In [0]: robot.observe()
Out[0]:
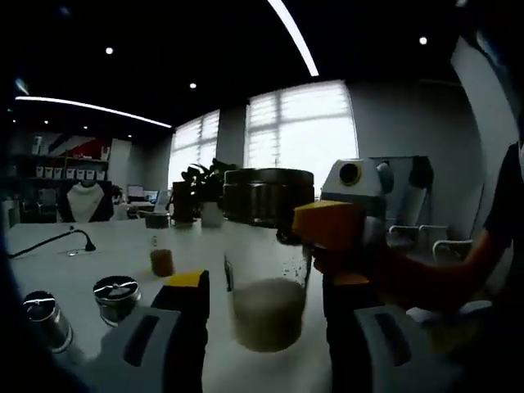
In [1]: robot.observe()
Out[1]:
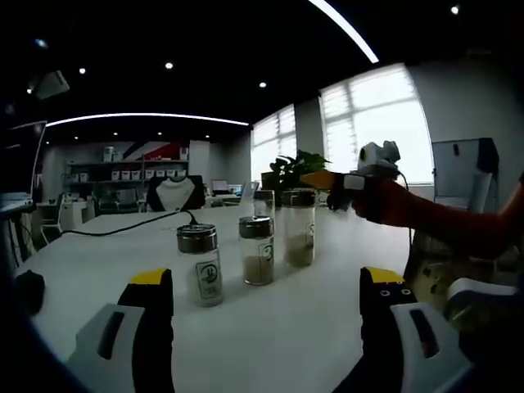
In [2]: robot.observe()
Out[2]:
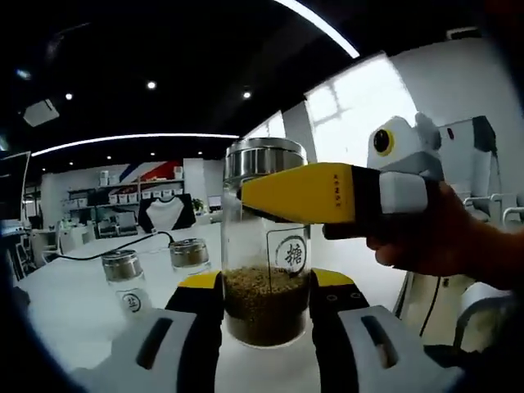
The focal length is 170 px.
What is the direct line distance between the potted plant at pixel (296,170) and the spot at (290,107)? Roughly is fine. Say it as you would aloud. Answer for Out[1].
two hundred eighty-nine centimetres
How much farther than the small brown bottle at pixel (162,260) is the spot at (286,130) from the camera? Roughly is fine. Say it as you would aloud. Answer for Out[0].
two hundred nineteen centimetres
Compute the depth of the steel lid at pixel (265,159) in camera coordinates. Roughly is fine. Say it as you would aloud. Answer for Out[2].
nine centimetres
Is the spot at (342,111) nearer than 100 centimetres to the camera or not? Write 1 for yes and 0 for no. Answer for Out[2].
0
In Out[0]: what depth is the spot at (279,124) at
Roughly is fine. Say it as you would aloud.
two hundred fifty-one centimetres
